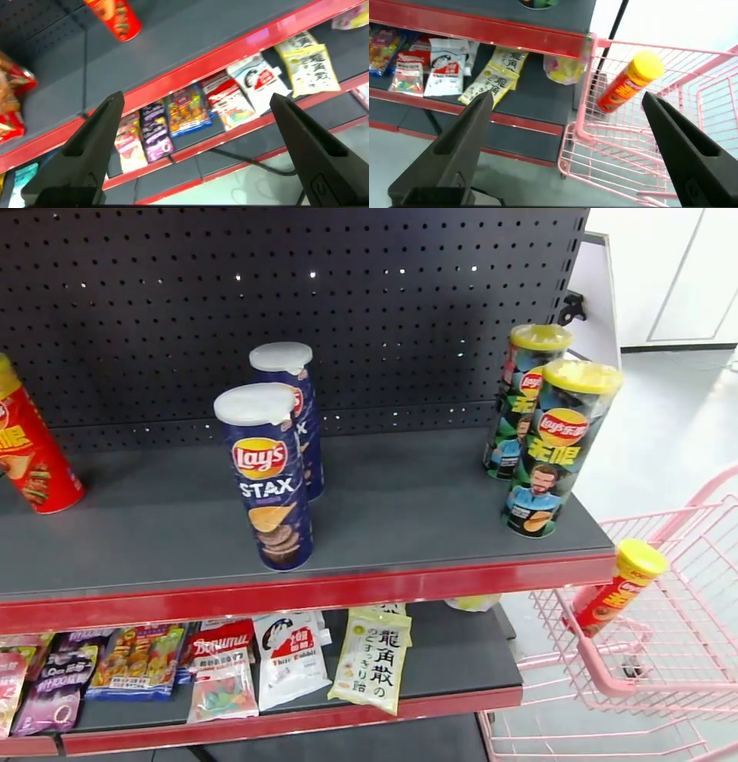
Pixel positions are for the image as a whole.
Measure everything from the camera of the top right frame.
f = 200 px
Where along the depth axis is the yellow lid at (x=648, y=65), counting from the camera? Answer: Depth: 41 cm.
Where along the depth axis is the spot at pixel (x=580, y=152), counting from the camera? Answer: Depth: 109 cm.
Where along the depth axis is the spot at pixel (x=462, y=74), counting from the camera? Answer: Depth: 69 cm.
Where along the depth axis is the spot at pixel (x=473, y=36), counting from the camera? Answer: Depth: 31 cm.
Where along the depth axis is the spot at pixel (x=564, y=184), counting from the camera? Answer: Depth: 105 cm.
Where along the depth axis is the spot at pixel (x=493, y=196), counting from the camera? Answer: Depth: 100 cm.
